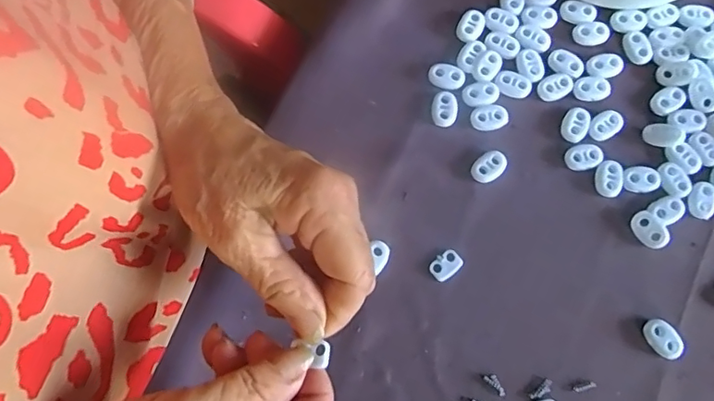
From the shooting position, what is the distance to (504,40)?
1.111 feet

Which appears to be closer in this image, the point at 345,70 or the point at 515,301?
the point at 515,301

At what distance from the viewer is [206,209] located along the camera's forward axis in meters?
0.221

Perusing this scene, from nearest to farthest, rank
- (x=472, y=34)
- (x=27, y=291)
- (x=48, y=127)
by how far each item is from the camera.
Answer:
(x=48, y=127), (x=27, y=291), (x=472, y=34)

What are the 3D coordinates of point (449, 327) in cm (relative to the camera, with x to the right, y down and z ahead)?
(5.2, 7.1, 30.1)

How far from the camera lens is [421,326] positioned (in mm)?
300

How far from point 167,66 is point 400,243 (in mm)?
157

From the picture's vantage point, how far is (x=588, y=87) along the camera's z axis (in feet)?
1.089

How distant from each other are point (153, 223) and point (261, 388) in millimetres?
95

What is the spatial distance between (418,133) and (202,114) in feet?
0.464

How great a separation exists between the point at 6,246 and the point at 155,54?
0.103 m

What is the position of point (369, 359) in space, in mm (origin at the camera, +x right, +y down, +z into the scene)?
(7, 88, 295)

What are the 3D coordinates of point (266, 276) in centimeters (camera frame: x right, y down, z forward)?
(-3.7, 3.2, 22.3)

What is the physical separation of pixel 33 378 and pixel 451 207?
0.728 ft

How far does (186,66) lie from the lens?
9.58 inches

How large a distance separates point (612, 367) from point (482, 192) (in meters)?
0.120

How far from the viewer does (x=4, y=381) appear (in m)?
0.189

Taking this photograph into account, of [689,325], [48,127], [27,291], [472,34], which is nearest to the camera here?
[48,127]

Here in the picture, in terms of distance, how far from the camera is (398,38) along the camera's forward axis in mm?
348

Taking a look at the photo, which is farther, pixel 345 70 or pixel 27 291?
pixel 345 70

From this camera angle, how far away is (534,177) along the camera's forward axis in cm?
32.5

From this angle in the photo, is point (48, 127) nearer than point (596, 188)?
Yes

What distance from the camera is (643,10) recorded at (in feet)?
1.134
